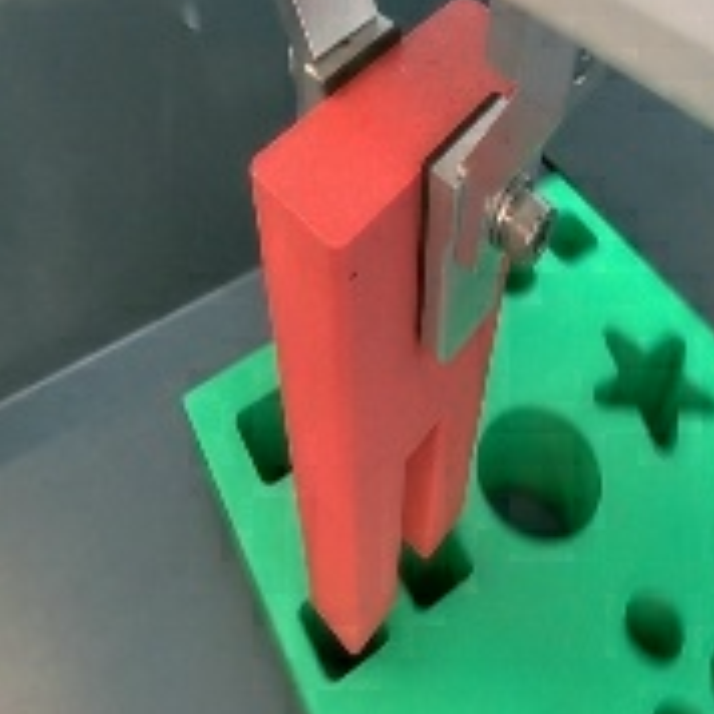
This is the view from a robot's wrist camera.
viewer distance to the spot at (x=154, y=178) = 35.2 cm.
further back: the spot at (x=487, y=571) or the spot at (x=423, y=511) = The spot at (x=487, y=571).
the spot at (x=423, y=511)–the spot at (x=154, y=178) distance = 22.9 cm.
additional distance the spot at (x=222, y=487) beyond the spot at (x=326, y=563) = 7.8 cm.
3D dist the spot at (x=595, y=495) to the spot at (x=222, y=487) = 15.8 cm.
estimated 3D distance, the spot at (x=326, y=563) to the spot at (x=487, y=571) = 8.3 cm.
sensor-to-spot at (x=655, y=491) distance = 25.5 cm.
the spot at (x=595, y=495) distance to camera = 26.3 cm.
